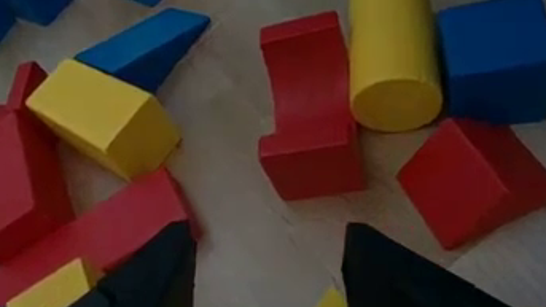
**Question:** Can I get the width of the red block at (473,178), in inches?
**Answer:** 1.5 in

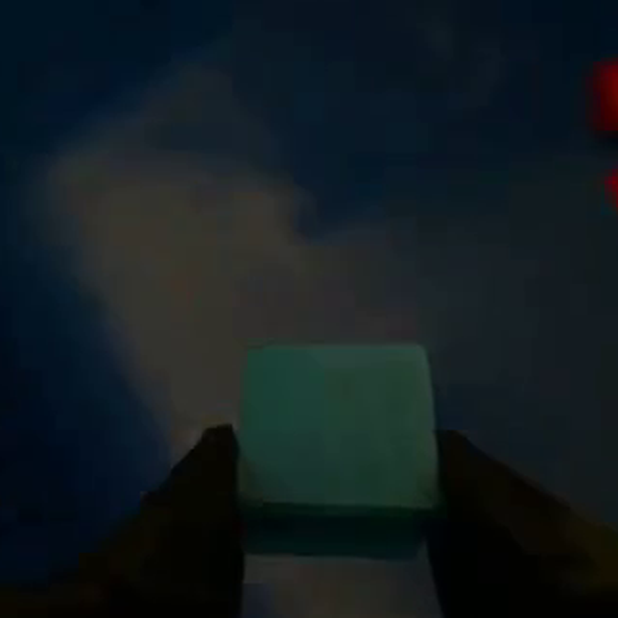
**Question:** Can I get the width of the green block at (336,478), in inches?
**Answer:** 1.1 in

